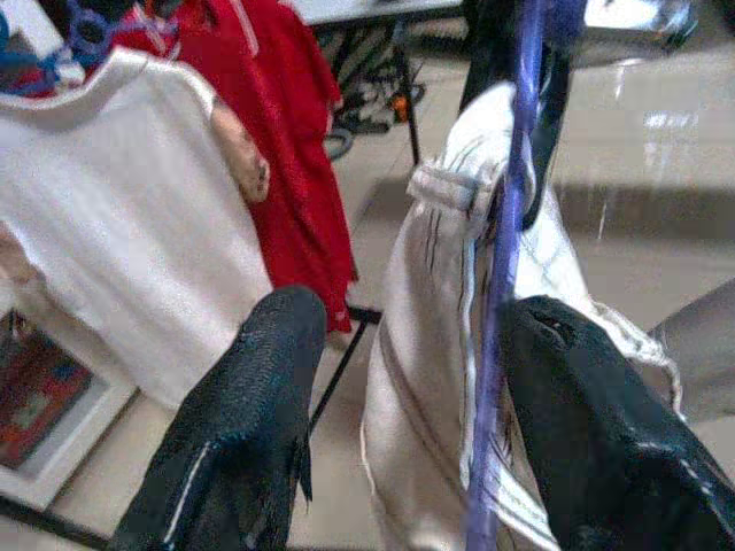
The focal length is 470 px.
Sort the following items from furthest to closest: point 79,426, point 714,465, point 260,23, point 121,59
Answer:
1. point 79,426
2. point 260,23
3. point 121,59
4. point 714,465

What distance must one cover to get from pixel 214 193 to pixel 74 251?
0.638 ft

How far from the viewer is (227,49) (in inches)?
23.73

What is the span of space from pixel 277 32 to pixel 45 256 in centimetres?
45.5

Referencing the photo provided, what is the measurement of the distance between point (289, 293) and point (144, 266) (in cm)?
63.3

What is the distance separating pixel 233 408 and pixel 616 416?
0.168ft

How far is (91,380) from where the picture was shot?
1.109 metres

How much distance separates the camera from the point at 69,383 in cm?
106.9

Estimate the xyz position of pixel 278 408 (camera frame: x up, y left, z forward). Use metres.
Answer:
(-0.019, 0.014, 0.067)

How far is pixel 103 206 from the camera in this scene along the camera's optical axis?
0.585m

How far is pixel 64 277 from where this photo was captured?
616 millimetres

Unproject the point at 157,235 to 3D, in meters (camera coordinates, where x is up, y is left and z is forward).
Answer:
(0.056, 0.302, 0.638)

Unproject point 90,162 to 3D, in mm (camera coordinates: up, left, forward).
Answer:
(136, 343, 549)

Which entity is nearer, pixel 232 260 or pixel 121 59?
pixel 121 59

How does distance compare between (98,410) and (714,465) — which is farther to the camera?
(98,410)

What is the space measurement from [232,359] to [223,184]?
61.0 centimetres

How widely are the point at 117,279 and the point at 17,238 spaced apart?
0.406 feet

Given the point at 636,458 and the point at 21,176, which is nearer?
the point at 636,458

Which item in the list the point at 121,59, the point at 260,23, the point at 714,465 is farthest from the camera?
the point at 260,23

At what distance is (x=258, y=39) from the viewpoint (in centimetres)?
69.6

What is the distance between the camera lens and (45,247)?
1.920 ft

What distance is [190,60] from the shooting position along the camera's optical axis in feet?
1.943

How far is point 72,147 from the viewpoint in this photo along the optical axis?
20.95 inches
